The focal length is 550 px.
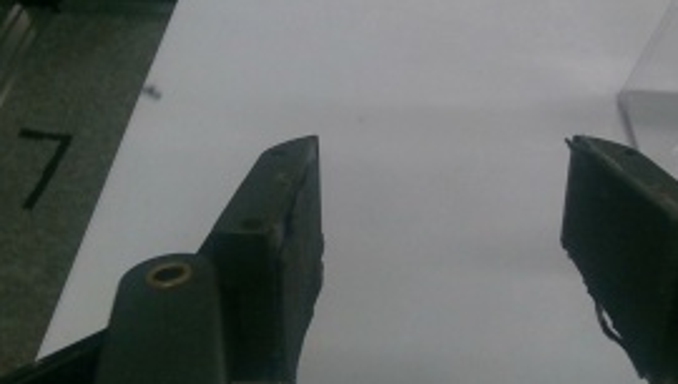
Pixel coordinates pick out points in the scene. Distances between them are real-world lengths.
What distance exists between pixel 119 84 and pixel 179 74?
99.9 cm

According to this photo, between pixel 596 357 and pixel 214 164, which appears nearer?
pixel 596 357

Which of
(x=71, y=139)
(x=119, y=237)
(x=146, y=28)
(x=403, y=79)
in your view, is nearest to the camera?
(x=119, y=237)

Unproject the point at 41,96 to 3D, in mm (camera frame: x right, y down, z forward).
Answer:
(-575, -187, 1099)

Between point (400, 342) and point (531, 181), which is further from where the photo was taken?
point (531, 181)

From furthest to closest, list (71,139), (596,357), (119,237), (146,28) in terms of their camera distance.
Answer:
(146,28) > (71,139) > (119,237) > (596,357)

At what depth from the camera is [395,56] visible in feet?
0.697

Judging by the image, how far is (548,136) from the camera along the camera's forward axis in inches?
7.48

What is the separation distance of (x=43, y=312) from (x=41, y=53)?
1.915 ft

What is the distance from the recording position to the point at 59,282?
0.885m

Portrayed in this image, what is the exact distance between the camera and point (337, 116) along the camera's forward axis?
7.71 inches

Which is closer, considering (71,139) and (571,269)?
(571,269)

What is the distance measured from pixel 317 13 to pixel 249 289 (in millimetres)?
176

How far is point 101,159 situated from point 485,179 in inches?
37.90

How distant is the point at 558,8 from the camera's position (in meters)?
0.230

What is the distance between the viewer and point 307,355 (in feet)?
0.487

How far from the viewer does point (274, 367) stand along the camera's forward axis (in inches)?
3.04

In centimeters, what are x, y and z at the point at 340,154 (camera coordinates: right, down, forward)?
(0.1, -1.3, 18.6)

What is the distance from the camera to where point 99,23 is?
1.218m

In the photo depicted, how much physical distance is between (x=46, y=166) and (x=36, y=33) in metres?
0.372

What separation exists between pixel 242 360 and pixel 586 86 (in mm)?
180

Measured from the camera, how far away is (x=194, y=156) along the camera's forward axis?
18.5 cm

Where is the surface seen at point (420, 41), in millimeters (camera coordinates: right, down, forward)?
(34, -62, 217)
